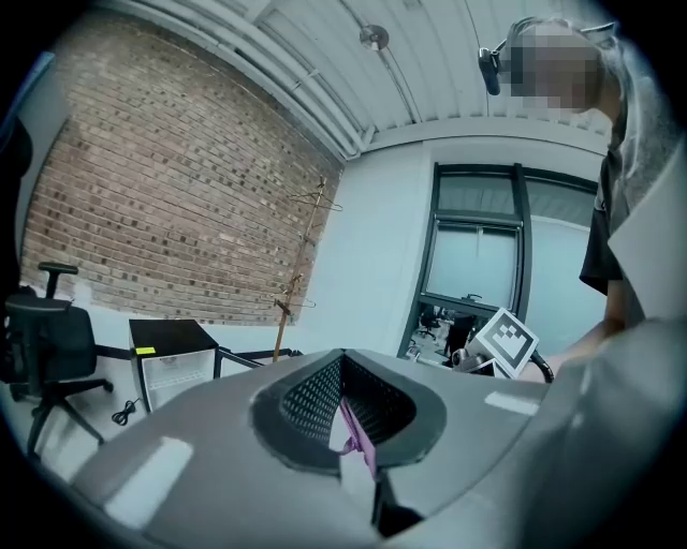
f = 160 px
Question: What's the z-distance of point [433, 300] from the camera?
A: 4.3 ft
B: 6.4 ft
Answer: A: 4.3 ft

Question: From the camera's point of view, is point [413, 354] more than 2.1 ft away?
A: Yes
B: No
Answer: A: Yes

Question: does point [386, 385] sit closer to the lens than point [402, 203] does
A: Yes
B: No
Answer: A: Yes

Question: Is point [262, 326] less than 2 ft out from the lens?
A: No
B: Yes
Answer: A: No

Question: Is point [261, 326] less than 9 ft from the camera?
A: Yes
B: No
Answer: A: Yes

Question: I want to know how far point [259, 328] is from the camera.
A: 6.7 ft
B: 2.4 ft
C: 3.4 ft
D: 4.7 ft
Answer: D: 4.7 ft

Question: Can you measure point [413, 354] to point [259, 328]?
A: 2.4 ft
B: 4.9 ft
Answer: B: 4.9 ft

